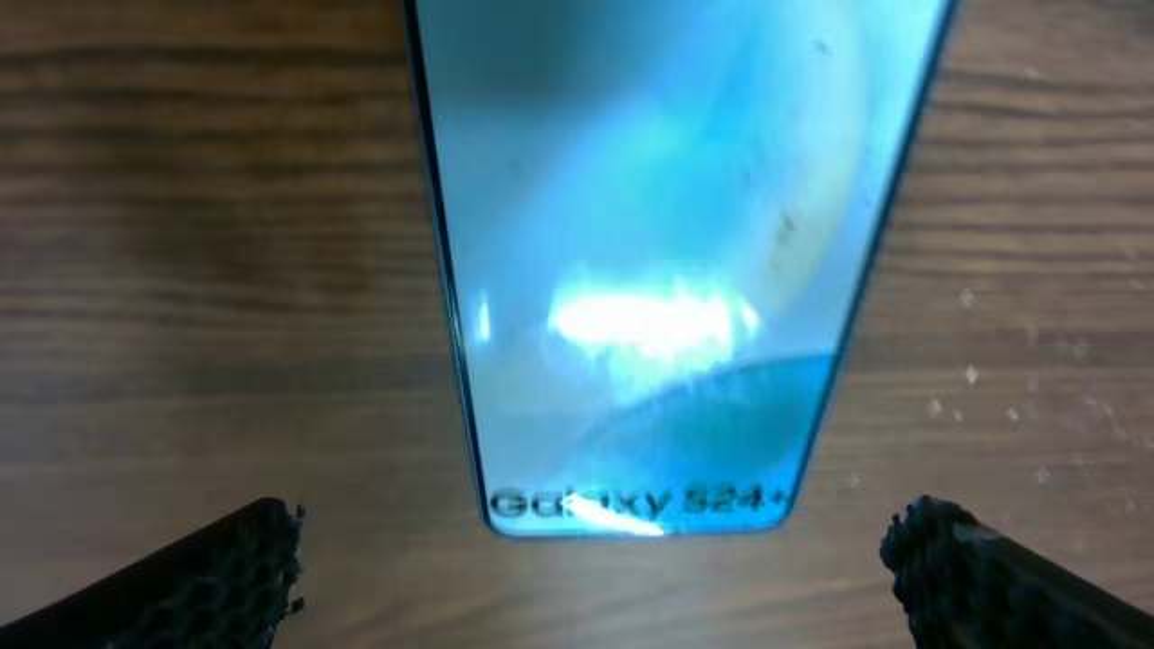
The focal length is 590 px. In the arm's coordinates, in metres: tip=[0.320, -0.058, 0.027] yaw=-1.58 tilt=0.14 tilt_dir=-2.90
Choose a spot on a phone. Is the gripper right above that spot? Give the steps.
Phone: pixel (668, 136)
Where the gripper would land: (569, 408)
Gap right in the picture ≈ 0.014 m
Gap up in the picture ≈ 0.056 m
Picture right, in the arm's axes = (cos(yaw), sin(yaw)) = (cos(-1.58), sin(-1.58)) = (-0.009, -1.000)
Picture up, in the arm's axes = (-sin(yaw), cos(yaw)) = (1.000, -0.009)
Move = gap right · picture right + gap up · picture up = 0.014 · (-0.009, -1.000) + 0.056 · (1.000, -0.009) = (0.056, -0.015) m
New position = tip + move = (0.320, -0.058) + (0.056, -0.015) = (0.376, -0.073) m
Distance to move = √(0.056² + (-0.015)²) = 0.058 m
Lined up (within 0.02 m)? 0.058 ≥ 0.02, so no
